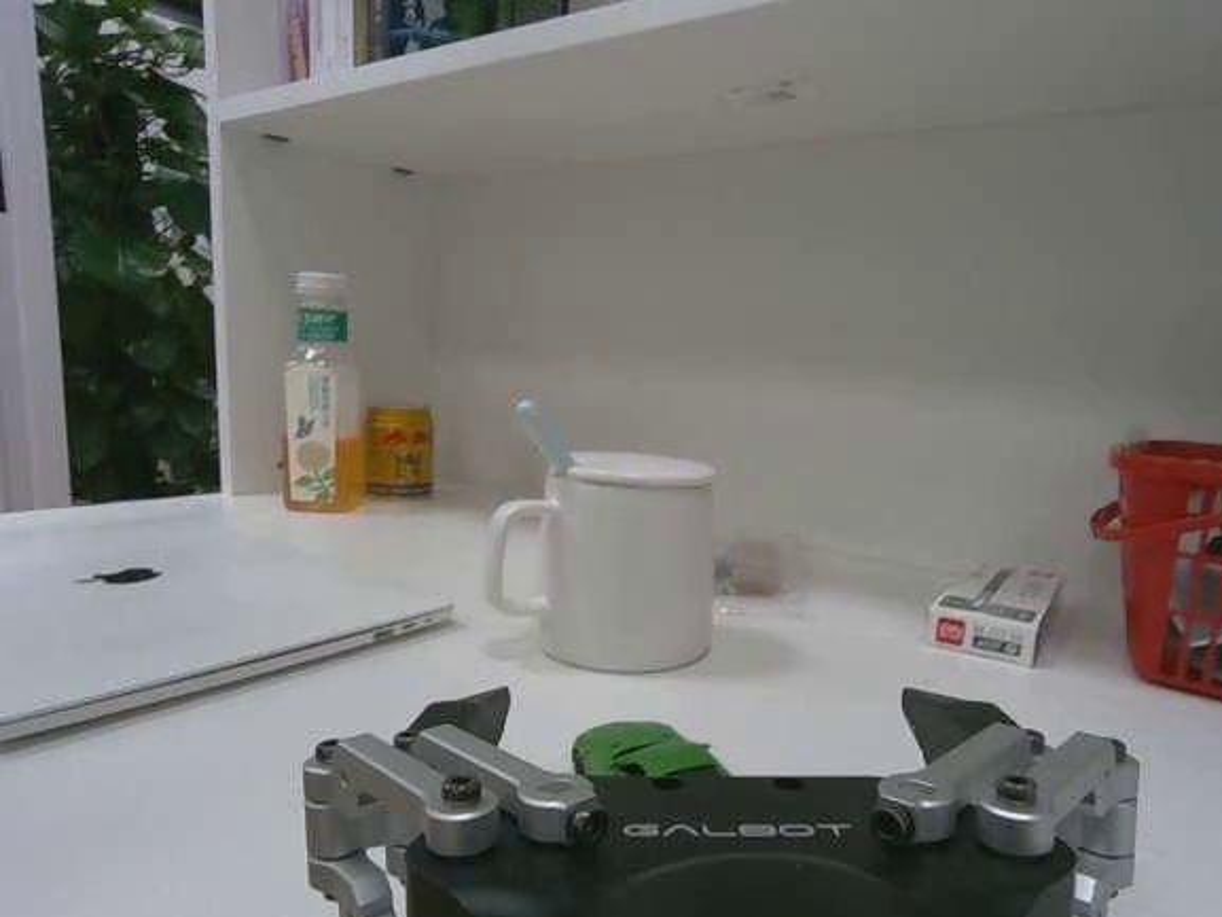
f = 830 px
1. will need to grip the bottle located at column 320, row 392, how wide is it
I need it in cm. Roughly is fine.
Best guess: 6 centimeters.
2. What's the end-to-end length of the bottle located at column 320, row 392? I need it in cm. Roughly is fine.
Around 20 centimeters long.
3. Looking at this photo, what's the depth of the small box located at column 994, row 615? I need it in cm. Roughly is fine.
About 45 centimeters from the camera.
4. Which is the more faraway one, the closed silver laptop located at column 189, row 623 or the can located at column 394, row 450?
The can is farther.
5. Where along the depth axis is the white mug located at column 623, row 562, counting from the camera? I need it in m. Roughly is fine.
Approximately 0.39 meters.
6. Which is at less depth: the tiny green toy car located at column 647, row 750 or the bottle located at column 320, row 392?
The nearer one is the tiny green toy car.
